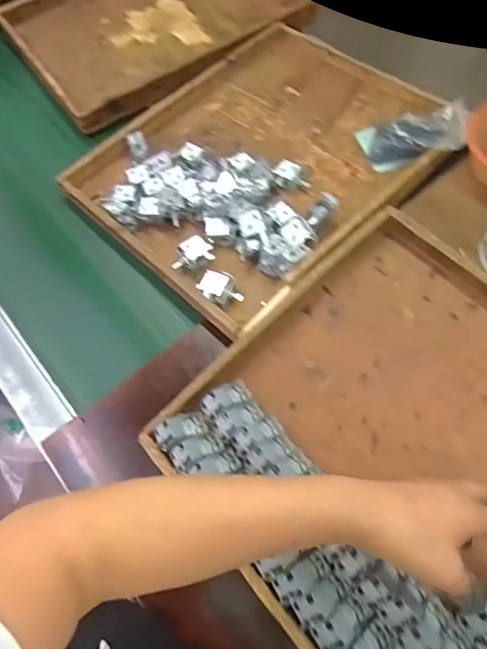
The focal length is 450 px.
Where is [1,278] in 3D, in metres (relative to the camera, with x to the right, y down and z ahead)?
(-0.366, -0.070, 0.686)

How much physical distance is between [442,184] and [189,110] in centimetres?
41.5

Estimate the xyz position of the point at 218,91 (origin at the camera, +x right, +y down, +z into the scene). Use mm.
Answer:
(-41, -387, 754)

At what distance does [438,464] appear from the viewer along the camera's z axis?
45.8cm

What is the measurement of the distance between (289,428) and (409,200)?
1.138 feet

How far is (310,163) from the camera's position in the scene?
2.205 ft

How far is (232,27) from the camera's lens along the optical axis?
0.848 meters

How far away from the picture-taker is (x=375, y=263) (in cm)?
54.1

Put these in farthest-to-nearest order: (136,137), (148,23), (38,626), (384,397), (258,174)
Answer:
(148,23), (136,137), (258,174), (384,397), (38,626)

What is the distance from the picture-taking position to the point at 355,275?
0.543m

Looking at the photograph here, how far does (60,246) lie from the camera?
0.730 metres

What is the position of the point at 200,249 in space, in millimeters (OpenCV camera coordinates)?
(-58, -101, 610)

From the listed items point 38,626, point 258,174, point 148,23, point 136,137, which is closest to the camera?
point 38,626

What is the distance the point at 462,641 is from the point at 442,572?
0.137 metres

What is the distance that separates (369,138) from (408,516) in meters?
0.557

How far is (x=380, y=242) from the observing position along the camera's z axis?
54.3cm

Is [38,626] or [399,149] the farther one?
[399,149]

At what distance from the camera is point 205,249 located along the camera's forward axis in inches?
24.03

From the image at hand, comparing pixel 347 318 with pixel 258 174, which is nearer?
pixel 347 318

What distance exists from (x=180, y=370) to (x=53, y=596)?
34.1 cm

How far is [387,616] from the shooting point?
0.384 m

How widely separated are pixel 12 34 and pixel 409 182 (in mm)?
762

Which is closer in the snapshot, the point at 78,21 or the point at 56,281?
the point at 56,281
